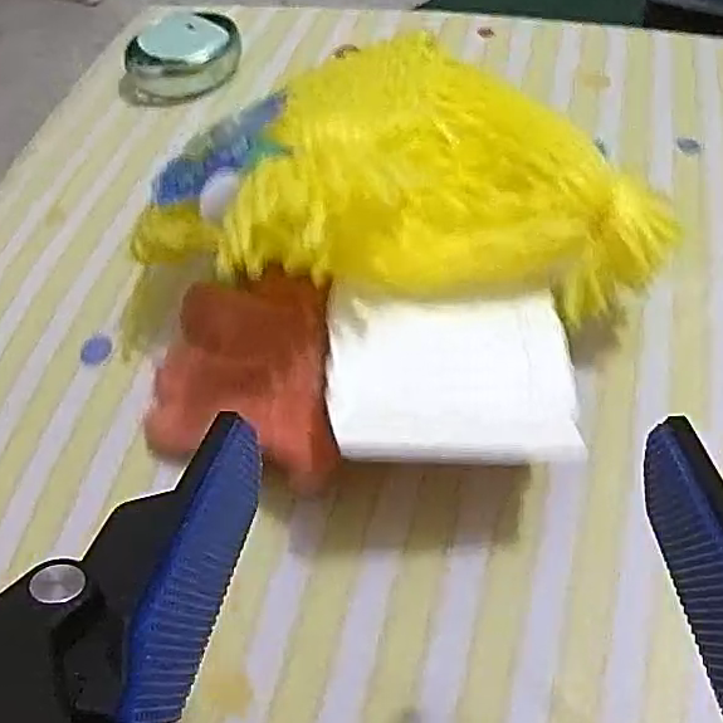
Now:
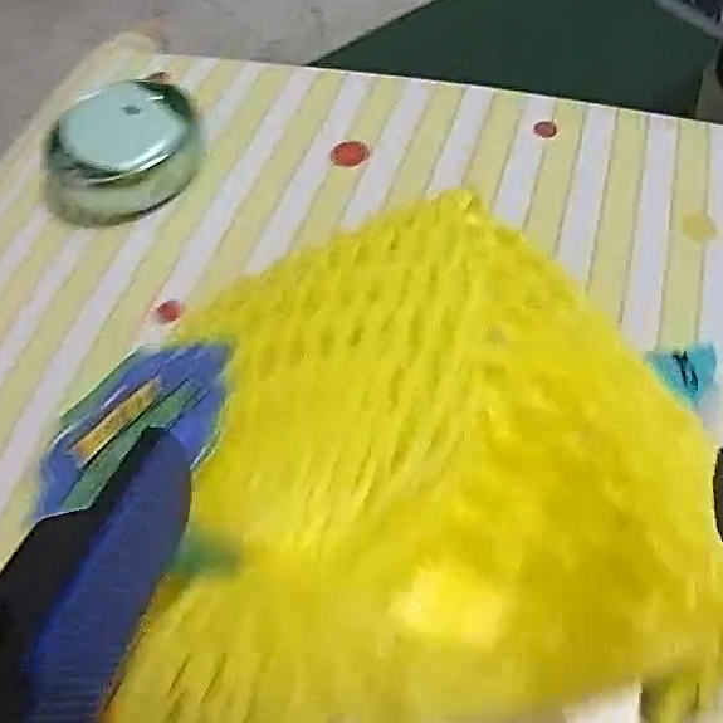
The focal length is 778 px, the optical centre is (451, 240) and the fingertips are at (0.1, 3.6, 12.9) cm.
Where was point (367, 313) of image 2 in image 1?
[364, 86]
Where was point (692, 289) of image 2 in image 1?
[590, 115]
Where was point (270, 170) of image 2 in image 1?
[292, 65]
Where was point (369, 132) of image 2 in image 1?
[360, 40]
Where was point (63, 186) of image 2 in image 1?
[139, 78]
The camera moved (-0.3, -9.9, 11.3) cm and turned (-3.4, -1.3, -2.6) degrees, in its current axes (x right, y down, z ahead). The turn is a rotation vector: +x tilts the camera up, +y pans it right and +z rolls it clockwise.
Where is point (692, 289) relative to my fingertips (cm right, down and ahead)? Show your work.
In image 1: (590, 115)
Lens distortion: small
Without the rotation = (590, 115) rotated by (3.4, 1.3, 2.6) degrees = (617, 73)
Parallax in y = 73 - 289 = -216 px
Pixels from centre = 73 - 240 = -167 px
Depth = (focal length × move down - pixels from centre × move ahead) / parallax = (778 × (-9.9) - (-167) × 11.3) / (-216) = (-7702.2 - (-1887.1)) / (-216) = -5815.1 / (-216) = 26.9 cm
Right of the camera ≈ 8.6 cm
Down from the camera ≈ 1.8 cm
Offset = (right, down, depth) - fingertips = (8.6, 1.8, 26.9) - (0.1, 3.6, 12.9) = (8.5, -1.8, 14.0) cm
Would closing now pinch that exact spot? no
